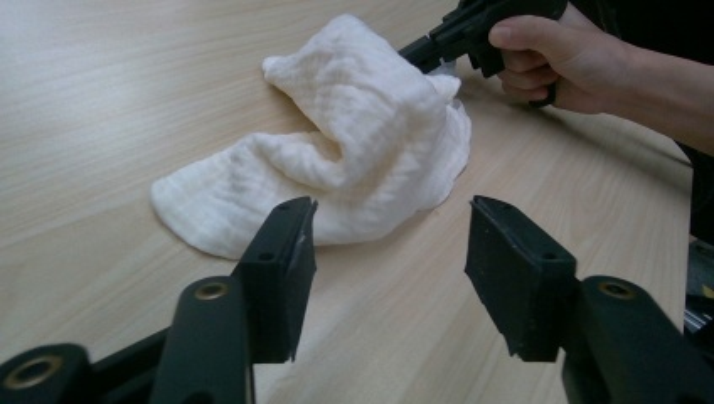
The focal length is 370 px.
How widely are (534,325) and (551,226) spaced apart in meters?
0.20

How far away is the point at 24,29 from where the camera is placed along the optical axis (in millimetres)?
241

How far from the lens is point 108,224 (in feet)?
0.55

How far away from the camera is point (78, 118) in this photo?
0.20 metres

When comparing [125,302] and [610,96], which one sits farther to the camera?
[610,96]

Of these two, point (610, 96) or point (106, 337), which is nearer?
point (106, 337)

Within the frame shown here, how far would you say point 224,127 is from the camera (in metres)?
0.23

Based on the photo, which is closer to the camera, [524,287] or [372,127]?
[524,287]

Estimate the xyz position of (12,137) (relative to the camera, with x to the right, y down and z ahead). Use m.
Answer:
(-0.176, -0.033, 0.185)

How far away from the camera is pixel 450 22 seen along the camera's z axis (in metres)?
0.28

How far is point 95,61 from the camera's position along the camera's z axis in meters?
0.24

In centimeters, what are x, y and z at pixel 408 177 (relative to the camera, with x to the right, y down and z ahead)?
(2.6, -1.3, 18.8)

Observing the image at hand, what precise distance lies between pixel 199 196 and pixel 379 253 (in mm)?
99

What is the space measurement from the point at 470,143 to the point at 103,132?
244 millimetres

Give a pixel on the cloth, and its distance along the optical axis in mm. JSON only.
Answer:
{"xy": [354, 159], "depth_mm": 174}

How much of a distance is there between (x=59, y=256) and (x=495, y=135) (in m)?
0.29

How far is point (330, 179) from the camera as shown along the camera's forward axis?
0.18 metres

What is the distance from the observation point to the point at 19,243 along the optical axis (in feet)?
0.50
